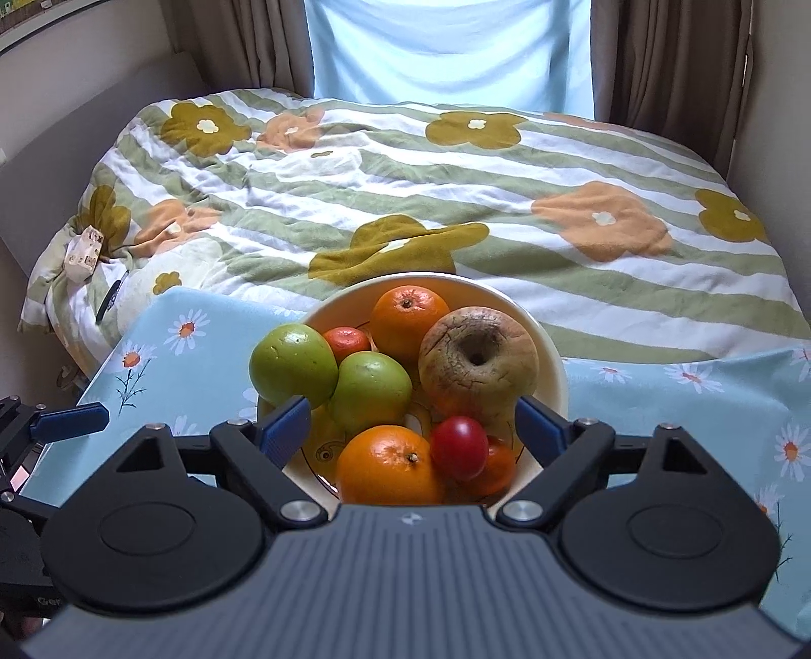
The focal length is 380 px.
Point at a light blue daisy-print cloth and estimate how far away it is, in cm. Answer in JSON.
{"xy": [178, 369], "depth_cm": 29.8}
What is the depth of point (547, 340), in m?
0.241
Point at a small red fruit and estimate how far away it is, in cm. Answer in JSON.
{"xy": [460, 444], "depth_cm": 18.0}
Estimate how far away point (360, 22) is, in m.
1.147
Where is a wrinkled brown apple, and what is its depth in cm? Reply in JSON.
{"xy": [477, 355], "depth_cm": 20.8}
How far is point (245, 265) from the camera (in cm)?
66.3
